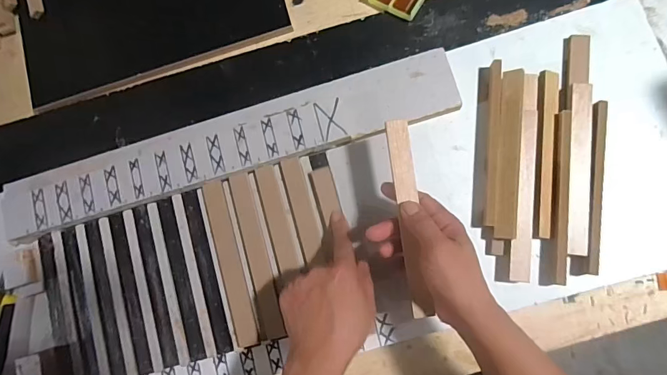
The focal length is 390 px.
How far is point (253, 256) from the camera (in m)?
0.430
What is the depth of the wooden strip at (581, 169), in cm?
41.4
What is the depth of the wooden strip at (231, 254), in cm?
43.9
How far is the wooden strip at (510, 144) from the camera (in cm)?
41.9
